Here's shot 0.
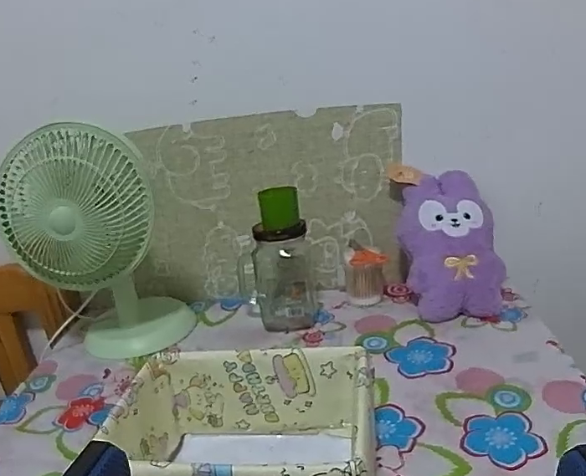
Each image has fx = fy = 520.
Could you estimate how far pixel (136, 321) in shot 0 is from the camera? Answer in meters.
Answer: approx. 0.721 m
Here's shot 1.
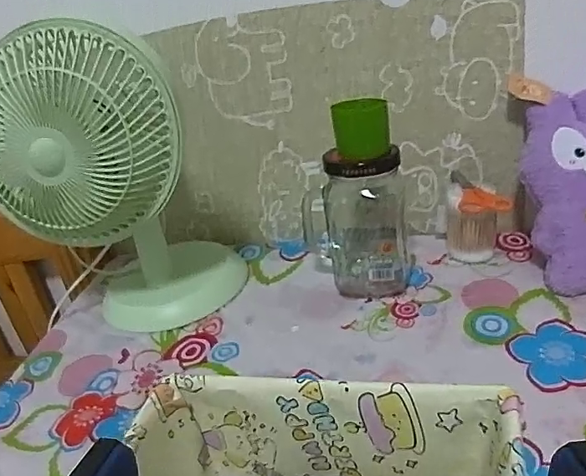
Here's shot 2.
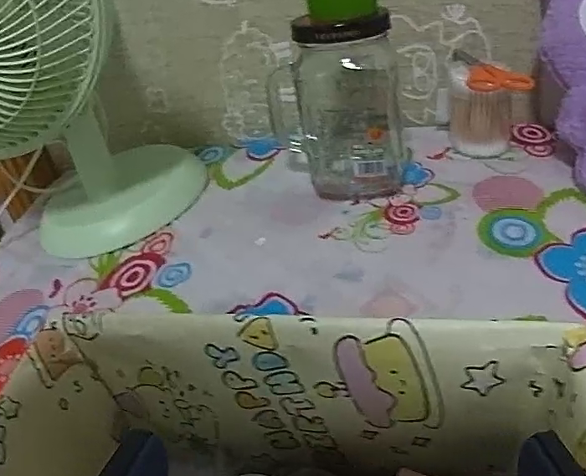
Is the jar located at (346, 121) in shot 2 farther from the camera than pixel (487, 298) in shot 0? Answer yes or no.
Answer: no
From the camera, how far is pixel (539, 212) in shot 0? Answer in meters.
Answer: approx. 0.763 m
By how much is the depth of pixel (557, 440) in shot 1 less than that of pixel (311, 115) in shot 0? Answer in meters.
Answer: 0.451 m
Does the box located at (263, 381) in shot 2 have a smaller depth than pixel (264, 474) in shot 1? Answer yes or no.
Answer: yes
